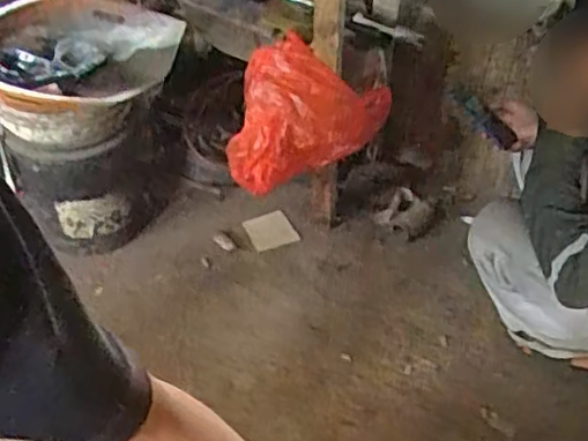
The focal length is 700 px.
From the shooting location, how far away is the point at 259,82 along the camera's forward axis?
1.55 meters

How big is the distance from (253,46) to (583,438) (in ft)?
3.59

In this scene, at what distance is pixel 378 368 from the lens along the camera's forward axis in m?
1.59

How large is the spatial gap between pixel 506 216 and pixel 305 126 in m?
0.47

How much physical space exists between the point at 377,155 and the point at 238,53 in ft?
1.74

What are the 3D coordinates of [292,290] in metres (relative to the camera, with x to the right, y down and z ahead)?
(-0.003, 0.175, 1.755)

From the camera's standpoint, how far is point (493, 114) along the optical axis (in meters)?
1.48

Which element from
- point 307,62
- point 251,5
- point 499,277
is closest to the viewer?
point 499,277

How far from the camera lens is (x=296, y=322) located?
1.63m

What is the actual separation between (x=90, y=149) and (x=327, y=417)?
790 millimetres

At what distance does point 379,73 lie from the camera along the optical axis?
1.80 meters

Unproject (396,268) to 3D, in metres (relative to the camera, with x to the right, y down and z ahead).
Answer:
(0.271, 0.126, 1.850)

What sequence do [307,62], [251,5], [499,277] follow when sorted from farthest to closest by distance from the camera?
[251,5] → [307,62] → [499,277]

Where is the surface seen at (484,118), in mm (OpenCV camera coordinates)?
(413, -221, 1520)

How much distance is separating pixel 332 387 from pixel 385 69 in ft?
2.62

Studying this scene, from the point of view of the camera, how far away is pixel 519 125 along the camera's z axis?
1488mm

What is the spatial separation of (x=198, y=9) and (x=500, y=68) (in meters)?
0.82

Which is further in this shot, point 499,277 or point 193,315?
point 193,315

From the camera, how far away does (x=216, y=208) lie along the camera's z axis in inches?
74.70

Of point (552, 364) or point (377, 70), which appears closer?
point (552, 364)

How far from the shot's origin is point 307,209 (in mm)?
1898

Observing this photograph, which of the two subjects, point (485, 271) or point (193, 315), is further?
point (193, 315)

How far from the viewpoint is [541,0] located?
1.93m
